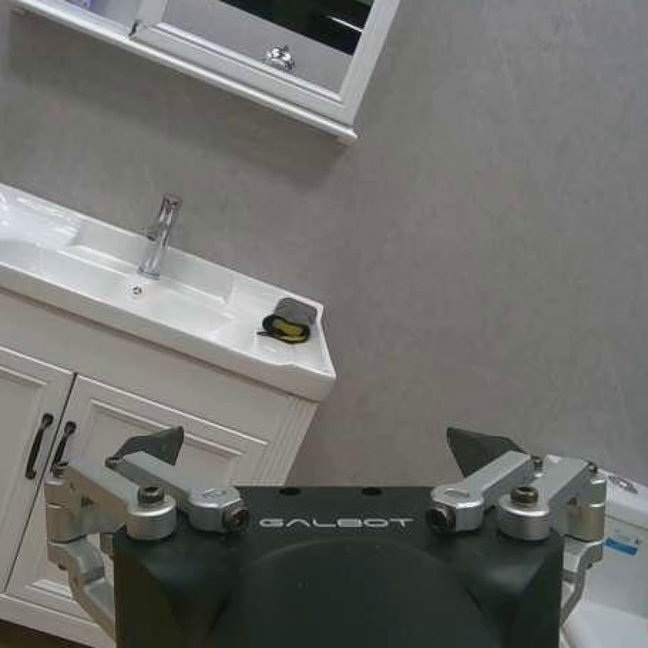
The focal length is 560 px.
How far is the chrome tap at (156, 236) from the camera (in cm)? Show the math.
Physical size ≈ 18.2 cm
Edges: (145, 275), (169, 196)
Size in the image = √((169 − 145)² + (275 − 196)²) = 83 px
Distance from the camera = focal length × physical size / size in the image = 560 × 18.2 / 83 = 122.8 cm
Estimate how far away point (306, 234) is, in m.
1.274
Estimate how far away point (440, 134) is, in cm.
121.0
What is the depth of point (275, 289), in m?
1.293
